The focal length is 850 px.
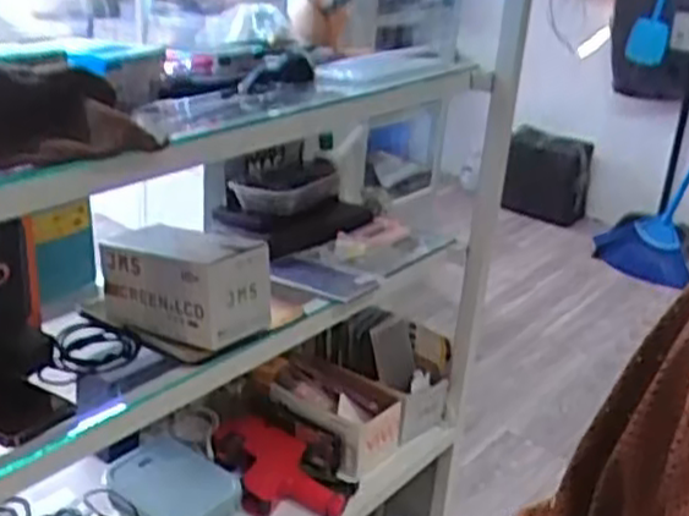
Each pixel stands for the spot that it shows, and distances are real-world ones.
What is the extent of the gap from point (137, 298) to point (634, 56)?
78.51 inches

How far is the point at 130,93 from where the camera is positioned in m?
0.847

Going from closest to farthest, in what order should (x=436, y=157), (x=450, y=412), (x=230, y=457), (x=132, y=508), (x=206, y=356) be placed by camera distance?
(x=206, y=356) → (x=132, y=508) → (x=230, y=457) → (x=450, y=412) → (x=436, y=157)

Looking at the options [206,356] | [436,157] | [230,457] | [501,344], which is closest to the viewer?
[206,356]

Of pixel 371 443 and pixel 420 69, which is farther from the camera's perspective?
pixel 371 443

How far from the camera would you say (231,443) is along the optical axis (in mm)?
1163

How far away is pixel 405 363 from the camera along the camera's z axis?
1.277 metres

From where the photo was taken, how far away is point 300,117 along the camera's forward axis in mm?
846

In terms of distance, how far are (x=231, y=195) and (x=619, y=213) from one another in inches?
73.79

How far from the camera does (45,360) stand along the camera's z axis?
87.7cm

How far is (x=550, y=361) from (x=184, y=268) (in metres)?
1.432

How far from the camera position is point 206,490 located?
1.097 meters

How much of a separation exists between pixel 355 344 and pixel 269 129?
1.621ft

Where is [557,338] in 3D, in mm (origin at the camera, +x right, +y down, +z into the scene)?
(556, 209, 2217)

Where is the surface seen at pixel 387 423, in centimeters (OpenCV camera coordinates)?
(6.1, 23.5, 120.3)

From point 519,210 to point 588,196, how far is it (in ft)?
0.791

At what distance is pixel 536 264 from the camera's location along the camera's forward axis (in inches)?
102.92

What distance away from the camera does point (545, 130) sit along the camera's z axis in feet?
8.844

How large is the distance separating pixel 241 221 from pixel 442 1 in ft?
4.598

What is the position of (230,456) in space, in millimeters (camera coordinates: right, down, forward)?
(-155, 271, 1156)

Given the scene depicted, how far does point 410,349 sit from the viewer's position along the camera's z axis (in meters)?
1.290

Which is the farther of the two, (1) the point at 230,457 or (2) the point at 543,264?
(2) the point at 543,264

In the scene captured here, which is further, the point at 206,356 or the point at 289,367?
the point at 289,367
